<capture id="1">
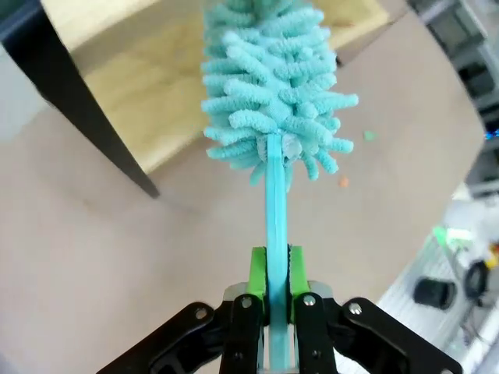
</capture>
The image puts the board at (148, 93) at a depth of 23 cm.
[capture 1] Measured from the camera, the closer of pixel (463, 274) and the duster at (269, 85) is the duster at (269, 85).
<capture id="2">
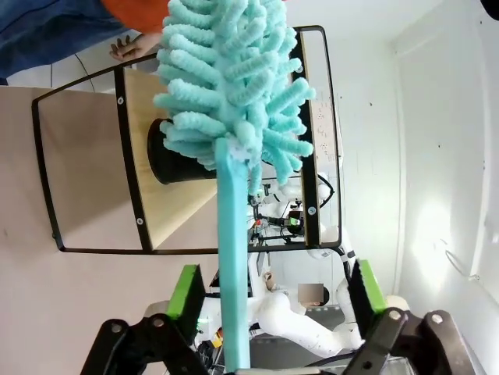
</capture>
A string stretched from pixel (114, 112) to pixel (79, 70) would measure 100 cm.
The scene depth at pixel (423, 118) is 251 cm.
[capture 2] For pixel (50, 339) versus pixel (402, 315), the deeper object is pixel (50, 339).
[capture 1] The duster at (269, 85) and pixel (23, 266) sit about 43 cm from each other.
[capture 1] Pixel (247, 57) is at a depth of 12 cm.
